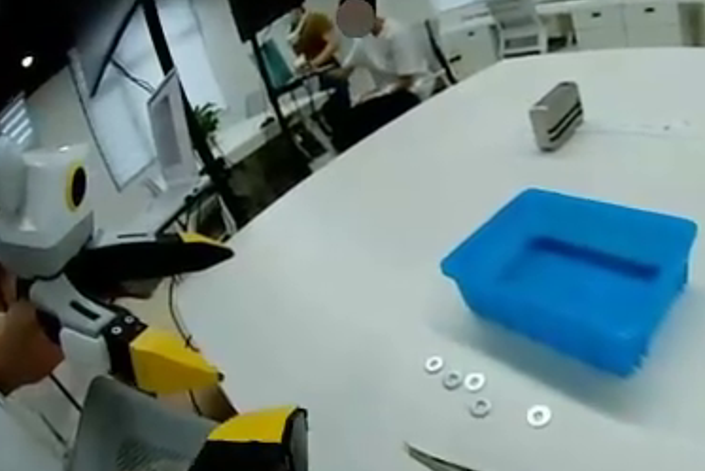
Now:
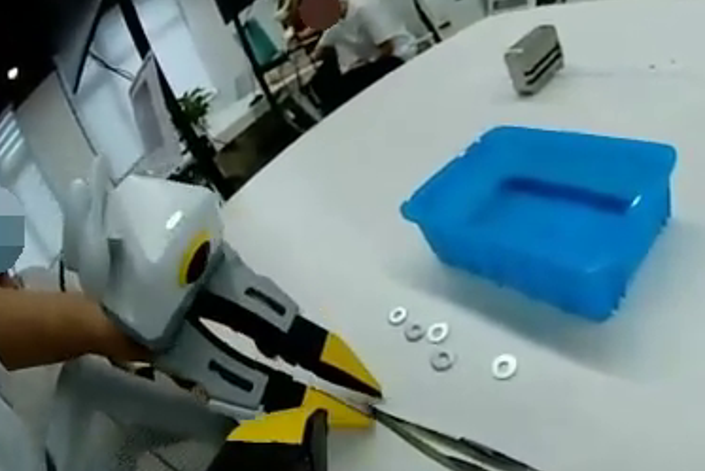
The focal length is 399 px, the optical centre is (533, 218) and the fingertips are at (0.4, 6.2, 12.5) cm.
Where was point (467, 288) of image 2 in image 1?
[501, 341]
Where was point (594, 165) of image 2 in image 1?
[621, 234]
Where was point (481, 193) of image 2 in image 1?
[512, 251]
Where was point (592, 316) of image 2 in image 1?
[617, 372]
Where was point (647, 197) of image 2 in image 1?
[669, 267]
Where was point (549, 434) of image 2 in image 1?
out of view
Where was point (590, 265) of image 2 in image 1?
[620, 330]
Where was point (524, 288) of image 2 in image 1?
[555, 345]
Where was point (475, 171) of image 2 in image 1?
[507, 230]
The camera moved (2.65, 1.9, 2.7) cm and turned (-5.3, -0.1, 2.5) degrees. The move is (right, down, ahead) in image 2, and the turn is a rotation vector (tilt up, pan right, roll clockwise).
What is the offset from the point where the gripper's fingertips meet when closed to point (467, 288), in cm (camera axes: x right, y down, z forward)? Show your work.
Same point in image 1: (501, 341)
Lens distortion: small
Without the rotation = (501, 341) rotated by (5.3, 0.1, -2.5) degrees = (507, 303)
Shift in x = 507 − 467 = 40 px
Pixels from centre = 507 − 533 = -26 px
Depth = (focal length × move right − pixels from centre × move ahead) / shift = (399 × 2.65 − (-26) × 2.7) / 40 = (1057.35 − (-70.2)) / 40 = 1127.55 / 40 = 28.2 cm
Right of the camera = (x − centre x) × depth / focal length = (467 − 533) × 28.2 / 399 = -4.7 cm
Down from the camera = (y − centre y) × depth / focal length = (288 − 218) × 28.2 / 399 = 4.9 cm
From the fingertips = (right, down, depth) − fingertips = (-4.7, 4.9, 28.2) − (0.4, 6.2, 12.5) = (-5.1, -1.3, 15.7) cm
Between the fingers? no
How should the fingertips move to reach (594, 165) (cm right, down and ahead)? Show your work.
Same point in image 1: (621, 234)
Lens distortion: small
Without the rotation = (621, 234) rotated by (5.3, 0.1, -2.5) degrees = (622, 193)
Shift in x = 622 − 594 = 28 px
Pixels from centre = 622 − 533 = 89 px
Depth = (focal length × move right − pixels from centre × move ahead) / shift = (399 × 2.65 − 89 × 2.7) / 28 = (1057.35 − 240.3) / 28 = 817.05 / 28 = 29.2 cm
Right of the camera ≈ 4.6 cm
Down from the camera ≈ -4.0 cm
From the fingertips = (right, down, depth) − fingertips = (4.6, -4.0, 29.2) − (0.4, 6.2, 12.5) = (4.2, -10.2, 16.7) cm
Between the fingers? no
